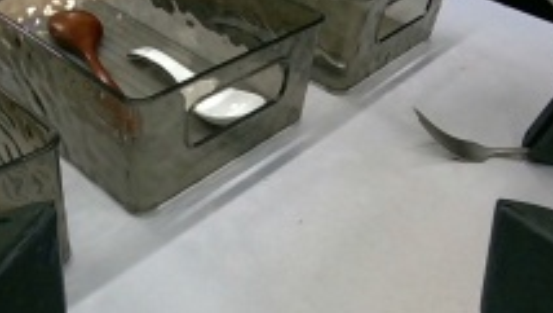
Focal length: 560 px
Is the fork at (481,151) in front of point (55,117), as seen from the camera?
Answer: Nope
Can you tell how far point (404,112) is from the camera in metres? Leave out the unit.
Answer: 0.424
Let me know the depth of point (324,148). Measure in metres. Leave out the unit.
Answer: 0.377
Which one is deeper in the image, point (71,109) or point (218,104)?
Answer: point (218,104)
Which sits closer to the camera, point (510,247) or point (365,133), in this frame?
Answer: point (510,247)
